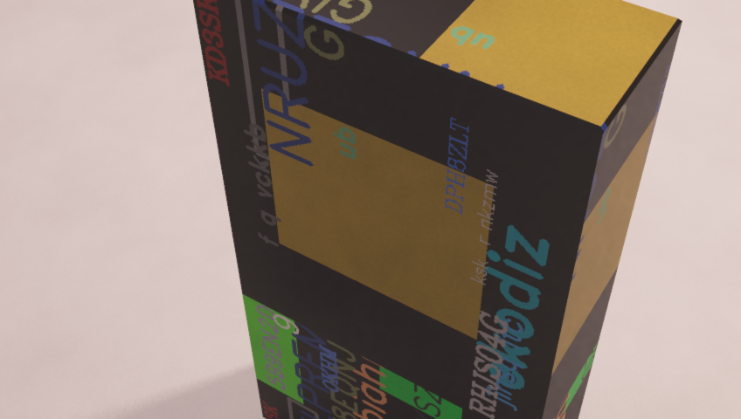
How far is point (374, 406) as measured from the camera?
27.6cm

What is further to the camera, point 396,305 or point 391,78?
point 396,305

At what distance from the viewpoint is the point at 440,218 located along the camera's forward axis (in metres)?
0.207

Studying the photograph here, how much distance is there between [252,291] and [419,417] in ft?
0.186

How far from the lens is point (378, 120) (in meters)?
0.198

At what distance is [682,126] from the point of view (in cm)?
42.0

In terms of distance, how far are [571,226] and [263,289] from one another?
0.352 ft

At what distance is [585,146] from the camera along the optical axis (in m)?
0.172

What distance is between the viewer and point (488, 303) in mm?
217

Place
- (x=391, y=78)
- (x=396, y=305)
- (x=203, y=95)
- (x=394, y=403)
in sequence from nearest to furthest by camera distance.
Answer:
(x=391, y=78) < (x=396, y=305) < (x=394, y=403) < (x=203, y=95)

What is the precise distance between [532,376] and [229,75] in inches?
3.76

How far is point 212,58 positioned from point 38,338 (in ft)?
0.569

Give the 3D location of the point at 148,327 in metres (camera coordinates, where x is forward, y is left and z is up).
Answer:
(0.350, 0.078, -0.042)

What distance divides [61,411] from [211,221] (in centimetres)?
9.4

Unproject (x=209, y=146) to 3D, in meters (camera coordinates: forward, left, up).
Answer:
(0.415, 0.067, 0.026)

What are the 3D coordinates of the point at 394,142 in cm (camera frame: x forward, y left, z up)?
(20.0, -0.5, 1.3)

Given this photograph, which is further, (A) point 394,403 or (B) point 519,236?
(A) point 394,403

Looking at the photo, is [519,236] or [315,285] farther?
[315,285]

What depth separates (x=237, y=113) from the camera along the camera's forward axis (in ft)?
0.734

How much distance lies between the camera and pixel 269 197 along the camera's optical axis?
0.238 metres

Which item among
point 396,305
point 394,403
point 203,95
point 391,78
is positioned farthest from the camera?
point 203,95

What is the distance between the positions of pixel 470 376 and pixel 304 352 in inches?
2.29

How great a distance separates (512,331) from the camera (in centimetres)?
21.8
